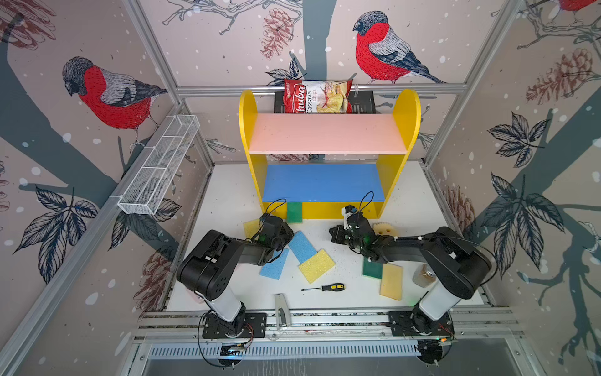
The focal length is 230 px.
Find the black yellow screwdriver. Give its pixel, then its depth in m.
(333, 286), 0.808 m
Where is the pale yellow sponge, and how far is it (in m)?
(392, 274), 0.843 m
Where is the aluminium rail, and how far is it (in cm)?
(470, 322), 76.2 cm
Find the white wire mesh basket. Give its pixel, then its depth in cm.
(143, 194), 71.0 cm
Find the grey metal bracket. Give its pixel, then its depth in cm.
(280, 302), 77.8 cm
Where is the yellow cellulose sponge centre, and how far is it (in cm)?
(317, 264), 86.8 cm
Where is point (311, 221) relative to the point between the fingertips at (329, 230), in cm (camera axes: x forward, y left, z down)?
4.7, 7.3, -2.6
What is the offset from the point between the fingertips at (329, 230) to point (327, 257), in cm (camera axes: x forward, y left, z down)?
-4.4, 1.3, 9.5
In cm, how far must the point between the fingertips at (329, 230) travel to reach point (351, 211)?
14.0
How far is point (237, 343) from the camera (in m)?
0.71
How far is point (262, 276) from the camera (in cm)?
85.3
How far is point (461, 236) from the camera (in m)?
1.00
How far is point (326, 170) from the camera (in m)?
1.00
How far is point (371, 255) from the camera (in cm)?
68.9
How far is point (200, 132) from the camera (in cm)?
112.0
